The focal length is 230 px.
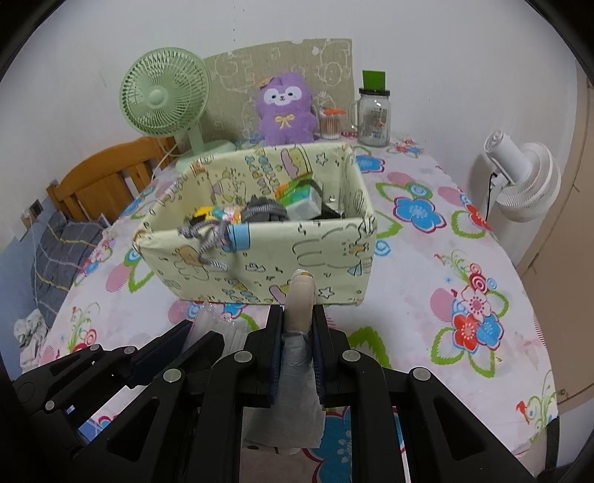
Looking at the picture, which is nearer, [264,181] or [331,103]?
[264,181]

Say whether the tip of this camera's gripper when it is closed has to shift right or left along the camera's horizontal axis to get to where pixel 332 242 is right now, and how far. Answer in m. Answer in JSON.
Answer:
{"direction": "right", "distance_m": 0.023}

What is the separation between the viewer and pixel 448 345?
0.525 ft

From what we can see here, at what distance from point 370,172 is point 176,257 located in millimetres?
348

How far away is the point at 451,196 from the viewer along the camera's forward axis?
0.313 metres

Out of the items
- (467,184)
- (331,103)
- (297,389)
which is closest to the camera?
(297,389)

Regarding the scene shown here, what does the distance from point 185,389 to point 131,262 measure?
1.020 feet

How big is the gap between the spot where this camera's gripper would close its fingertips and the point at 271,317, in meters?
0.027

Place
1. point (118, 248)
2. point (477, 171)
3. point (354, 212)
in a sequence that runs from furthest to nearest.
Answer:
point (477, 171)
point (118, 248)
point (354, 212)

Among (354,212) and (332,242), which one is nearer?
(332,242)

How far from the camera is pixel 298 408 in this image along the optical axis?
0.291 ft

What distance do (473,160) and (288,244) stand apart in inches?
31.78

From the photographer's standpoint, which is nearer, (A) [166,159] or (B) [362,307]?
(B) [362,307]

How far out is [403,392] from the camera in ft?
0.206

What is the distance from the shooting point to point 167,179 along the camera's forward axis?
48.7 cm

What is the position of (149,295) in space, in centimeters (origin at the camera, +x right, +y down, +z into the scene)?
(-18.1, 5.1, 23.9)

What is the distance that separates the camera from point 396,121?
0.531 meters

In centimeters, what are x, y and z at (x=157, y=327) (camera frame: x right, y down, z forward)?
(-15.0, 7.9, 20.7)

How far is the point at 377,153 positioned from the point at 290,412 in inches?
19.52

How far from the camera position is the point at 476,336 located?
15.8cm

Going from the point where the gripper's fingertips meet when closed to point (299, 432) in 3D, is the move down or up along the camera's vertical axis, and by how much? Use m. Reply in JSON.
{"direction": "down", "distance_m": 0.047}

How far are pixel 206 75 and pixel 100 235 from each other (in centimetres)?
78.0

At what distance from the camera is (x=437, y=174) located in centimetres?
36.7

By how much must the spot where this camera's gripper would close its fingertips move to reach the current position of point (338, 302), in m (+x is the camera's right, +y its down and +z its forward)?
(0.037, 0.007, 0.070)

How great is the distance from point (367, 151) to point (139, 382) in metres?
0.530

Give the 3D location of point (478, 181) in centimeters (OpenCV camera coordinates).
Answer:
(67.8, -27.0, 61.1)

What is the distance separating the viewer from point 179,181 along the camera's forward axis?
0.734 feet
